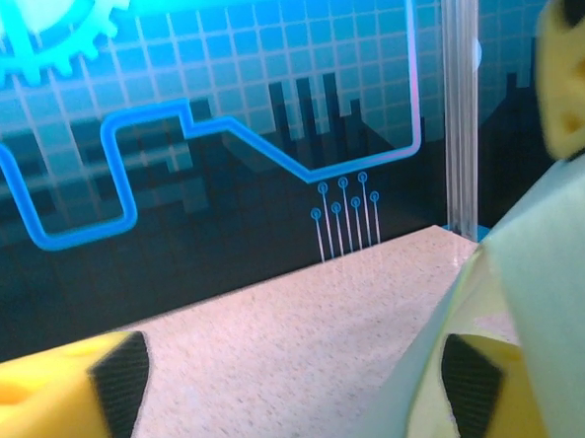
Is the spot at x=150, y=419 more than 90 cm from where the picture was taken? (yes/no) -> no
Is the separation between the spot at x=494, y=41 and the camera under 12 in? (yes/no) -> no
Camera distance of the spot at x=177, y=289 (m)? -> 0.569 m from the camera.
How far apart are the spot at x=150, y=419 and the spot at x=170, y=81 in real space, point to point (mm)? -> 399 mm or so.
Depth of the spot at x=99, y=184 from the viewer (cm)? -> The camera is 49.6 cm from the spot at x=99, y=184.
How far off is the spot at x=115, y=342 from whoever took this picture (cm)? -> Its depth is about 8.1 cm.
